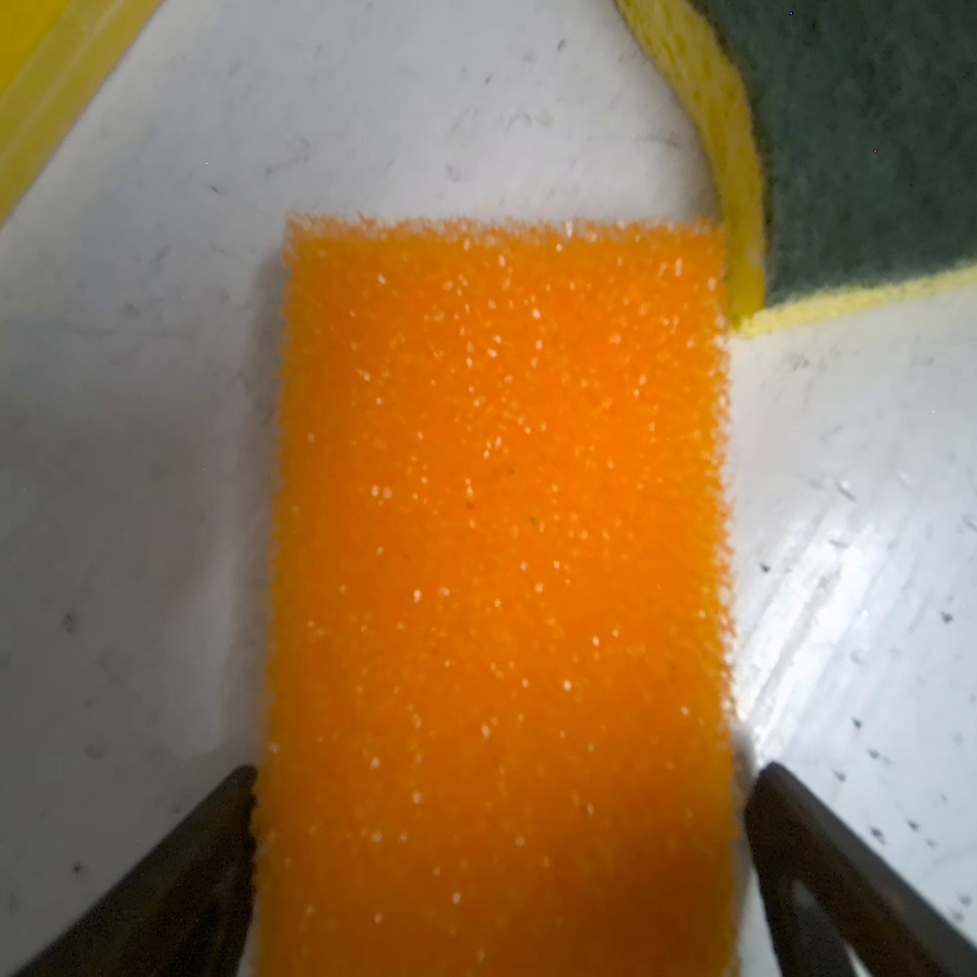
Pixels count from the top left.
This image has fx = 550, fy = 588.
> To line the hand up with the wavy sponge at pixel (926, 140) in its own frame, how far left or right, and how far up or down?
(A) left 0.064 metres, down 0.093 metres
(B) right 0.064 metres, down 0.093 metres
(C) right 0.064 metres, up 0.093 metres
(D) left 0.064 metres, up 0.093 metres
C
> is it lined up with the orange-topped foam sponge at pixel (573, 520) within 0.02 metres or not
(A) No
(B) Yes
A
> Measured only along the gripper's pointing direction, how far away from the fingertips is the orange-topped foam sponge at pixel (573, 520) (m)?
0.007 metres
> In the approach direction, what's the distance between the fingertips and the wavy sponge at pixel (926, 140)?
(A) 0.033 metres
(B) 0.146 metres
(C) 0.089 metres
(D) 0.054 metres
A
